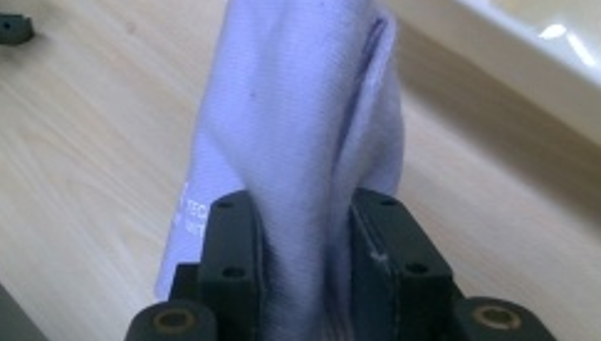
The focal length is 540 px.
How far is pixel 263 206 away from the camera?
9.6cm

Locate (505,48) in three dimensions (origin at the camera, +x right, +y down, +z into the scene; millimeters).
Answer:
(53, -31, 146)

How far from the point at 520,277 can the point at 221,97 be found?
0.136m

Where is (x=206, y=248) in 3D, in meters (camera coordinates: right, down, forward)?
(-0.014, 0.012, 0.080)

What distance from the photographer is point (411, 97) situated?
210 millimetres

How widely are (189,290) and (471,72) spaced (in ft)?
0.515

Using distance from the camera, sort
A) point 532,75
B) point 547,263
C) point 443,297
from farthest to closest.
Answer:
point 547,263
point 532,75
point 443,297

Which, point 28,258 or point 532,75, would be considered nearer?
point 532,75

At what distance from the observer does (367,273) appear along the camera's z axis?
0.088 metres

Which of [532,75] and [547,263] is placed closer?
[532,75]

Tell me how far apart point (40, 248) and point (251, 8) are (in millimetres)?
213

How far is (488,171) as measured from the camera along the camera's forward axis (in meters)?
0.199

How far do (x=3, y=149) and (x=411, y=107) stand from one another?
0.212 metres

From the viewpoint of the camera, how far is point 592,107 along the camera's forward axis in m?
0.144

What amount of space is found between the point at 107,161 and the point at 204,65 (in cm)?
6.7

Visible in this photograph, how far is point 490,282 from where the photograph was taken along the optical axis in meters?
0.195

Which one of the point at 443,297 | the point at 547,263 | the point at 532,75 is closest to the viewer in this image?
the point at 443,297

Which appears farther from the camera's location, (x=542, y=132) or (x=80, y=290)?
(x=80, y=290)

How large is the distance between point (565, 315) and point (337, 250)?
0.125m

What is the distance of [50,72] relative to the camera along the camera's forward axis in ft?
0.888

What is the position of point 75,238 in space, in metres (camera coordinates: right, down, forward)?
(-0.111, 0.034, 0.256)

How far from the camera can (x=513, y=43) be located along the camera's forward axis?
0.137 m

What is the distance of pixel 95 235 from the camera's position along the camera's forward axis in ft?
0.828
